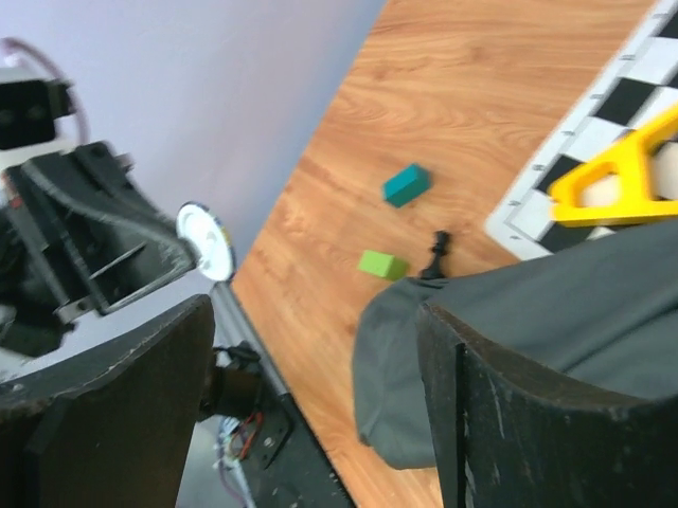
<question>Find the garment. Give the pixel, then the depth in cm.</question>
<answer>column 628, row 307, 25 cm</answer>
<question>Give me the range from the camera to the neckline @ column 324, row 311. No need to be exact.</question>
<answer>This photo doesn't show any neckline.</answer>
